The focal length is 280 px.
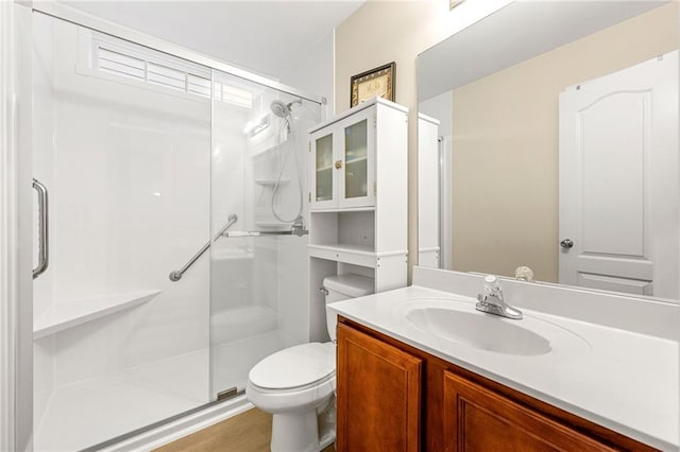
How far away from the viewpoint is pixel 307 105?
1983 millimetres

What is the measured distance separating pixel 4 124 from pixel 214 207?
48.7 inches

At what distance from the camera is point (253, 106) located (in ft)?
6.30

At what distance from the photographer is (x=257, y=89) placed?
187 cm

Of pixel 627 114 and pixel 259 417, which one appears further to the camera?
pixel 259 417

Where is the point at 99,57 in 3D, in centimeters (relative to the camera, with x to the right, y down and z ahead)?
(-167, -117, 195)

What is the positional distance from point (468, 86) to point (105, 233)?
8.09ft

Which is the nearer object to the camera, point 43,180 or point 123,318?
point 43,180

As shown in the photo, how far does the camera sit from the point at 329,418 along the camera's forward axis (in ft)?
5.09

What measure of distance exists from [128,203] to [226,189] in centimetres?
84

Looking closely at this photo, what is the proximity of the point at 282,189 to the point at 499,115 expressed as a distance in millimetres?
1393

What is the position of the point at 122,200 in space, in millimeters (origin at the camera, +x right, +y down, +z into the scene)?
(-1605, -192, 2070)

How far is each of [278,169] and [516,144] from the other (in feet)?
4.81

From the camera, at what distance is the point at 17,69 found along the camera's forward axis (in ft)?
2.16

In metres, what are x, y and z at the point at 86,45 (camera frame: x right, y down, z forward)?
(-1.70, -1.21, 1.88)

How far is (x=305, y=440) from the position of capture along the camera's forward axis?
131cm

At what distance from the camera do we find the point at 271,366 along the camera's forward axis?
1.34m

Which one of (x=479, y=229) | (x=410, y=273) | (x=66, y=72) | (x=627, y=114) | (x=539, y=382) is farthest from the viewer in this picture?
(x=66, y=72)

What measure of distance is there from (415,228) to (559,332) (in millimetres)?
723

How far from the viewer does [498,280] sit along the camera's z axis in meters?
1.07

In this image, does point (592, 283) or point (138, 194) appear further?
point (138, 194)

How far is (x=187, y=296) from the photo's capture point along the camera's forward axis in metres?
2.30

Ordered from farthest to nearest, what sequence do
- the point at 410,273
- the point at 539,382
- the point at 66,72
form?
1. the point at 66,72
2. the point at 410,273
3. the point at 539,382
